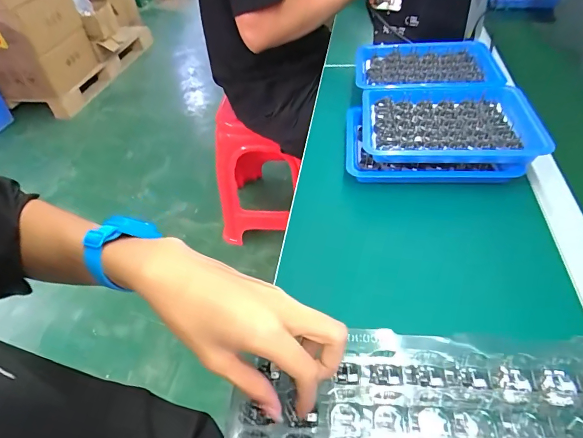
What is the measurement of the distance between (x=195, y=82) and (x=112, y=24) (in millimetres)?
632

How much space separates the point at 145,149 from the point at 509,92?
179.1cm

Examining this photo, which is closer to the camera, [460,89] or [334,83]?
[460,89]

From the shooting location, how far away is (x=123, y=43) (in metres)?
2.371

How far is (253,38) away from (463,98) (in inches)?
17.00

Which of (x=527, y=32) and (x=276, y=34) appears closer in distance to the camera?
(x=276, y=34)

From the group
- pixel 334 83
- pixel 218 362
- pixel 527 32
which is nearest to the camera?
pixel 218 362

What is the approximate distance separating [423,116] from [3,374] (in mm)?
511

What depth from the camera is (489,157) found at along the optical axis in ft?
1.443

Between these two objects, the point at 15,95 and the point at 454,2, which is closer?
the point at 454,2

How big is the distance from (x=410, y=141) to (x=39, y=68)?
2056mm

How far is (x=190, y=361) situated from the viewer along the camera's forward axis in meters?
1.174

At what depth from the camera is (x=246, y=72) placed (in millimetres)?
846

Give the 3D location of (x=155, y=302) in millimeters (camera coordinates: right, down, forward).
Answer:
(-93, 57, 259)

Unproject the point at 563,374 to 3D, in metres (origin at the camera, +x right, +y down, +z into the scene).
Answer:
(0.206, 0.118, 0.287)

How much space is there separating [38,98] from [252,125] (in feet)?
5.025

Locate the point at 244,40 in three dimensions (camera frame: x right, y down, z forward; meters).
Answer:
(-0.096, -0.367, 0.779)

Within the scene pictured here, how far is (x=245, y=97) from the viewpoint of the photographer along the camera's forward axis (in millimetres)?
908

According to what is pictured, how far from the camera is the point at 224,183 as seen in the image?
1253 millimetres

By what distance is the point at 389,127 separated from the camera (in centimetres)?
50.5

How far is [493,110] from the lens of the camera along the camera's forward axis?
0.511 metres

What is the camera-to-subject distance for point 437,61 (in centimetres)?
60.8

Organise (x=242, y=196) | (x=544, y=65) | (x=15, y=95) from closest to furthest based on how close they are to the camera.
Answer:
1. (x=544, y=65)
2. (x=242, y=196)
3. (x=15, y=95)
